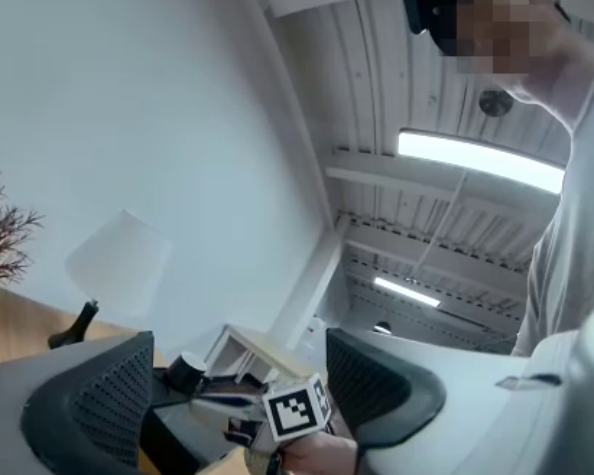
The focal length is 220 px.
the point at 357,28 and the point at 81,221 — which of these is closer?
the point at 81,221

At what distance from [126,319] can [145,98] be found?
1183 mm

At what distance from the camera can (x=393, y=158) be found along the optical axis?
220.0 centimetres

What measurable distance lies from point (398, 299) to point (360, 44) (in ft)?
13.86

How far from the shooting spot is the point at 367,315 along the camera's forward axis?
4.45 metres

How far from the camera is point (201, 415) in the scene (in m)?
0.26

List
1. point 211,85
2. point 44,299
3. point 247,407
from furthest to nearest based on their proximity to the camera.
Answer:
point 211,85, point 44,299, point 247,407

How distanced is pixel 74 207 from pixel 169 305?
2.670 ft

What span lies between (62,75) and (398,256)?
3.65m

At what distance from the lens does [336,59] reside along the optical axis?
1580 millimetres

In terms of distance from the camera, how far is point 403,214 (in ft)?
9.38

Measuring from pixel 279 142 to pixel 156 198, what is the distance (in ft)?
3.74

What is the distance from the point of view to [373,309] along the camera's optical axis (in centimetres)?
449.5

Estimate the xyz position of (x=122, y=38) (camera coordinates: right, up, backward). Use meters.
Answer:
(-0.718, 0.908, -0.529)

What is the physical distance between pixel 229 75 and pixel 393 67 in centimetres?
130.9

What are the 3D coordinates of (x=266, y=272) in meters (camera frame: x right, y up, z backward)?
(-0.275, -0.327, -2.032)

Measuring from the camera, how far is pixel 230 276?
1603mm

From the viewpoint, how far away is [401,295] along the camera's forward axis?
4104 mm

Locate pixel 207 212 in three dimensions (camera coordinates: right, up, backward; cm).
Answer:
(-54.7, 14.9, -125.8)

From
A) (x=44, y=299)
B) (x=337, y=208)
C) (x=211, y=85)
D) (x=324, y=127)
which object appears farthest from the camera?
(x=337, y=208)

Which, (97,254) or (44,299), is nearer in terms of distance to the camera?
(97,254)

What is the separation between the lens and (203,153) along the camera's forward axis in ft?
3.66

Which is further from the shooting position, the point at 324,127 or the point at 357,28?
the point at 324,127
